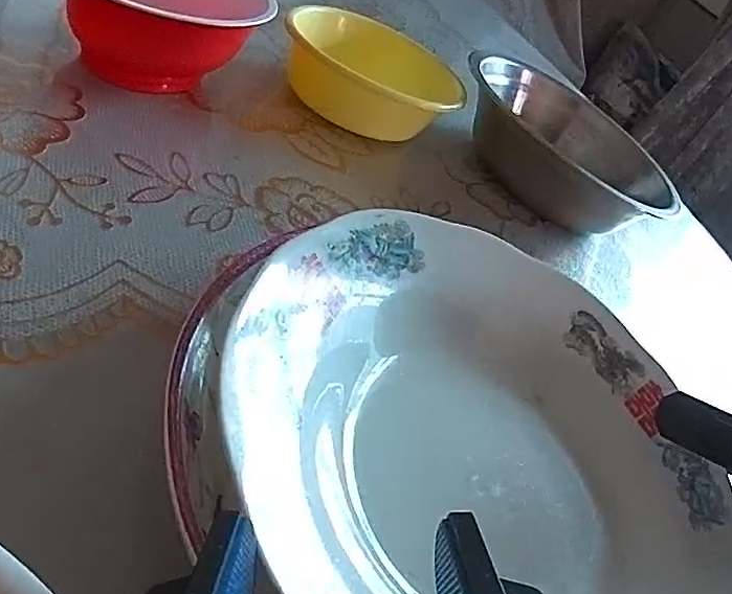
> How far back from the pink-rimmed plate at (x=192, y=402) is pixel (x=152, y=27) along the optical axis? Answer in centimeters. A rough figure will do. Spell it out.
eleven centimetres
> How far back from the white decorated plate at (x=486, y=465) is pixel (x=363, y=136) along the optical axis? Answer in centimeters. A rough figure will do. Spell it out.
fifteen centimetres
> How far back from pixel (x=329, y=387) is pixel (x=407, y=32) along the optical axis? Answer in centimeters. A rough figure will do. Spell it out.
thirty-seven centimetres
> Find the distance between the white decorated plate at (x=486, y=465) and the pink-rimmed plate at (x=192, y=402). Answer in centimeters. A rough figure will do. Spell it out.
eleven centimetres
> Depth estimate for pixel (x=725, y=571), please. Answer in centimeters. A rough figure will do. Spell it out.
eighteen centimetres
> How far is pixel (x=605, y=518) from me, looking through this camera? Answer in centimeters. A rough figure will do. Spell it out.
twenty-one centimetres
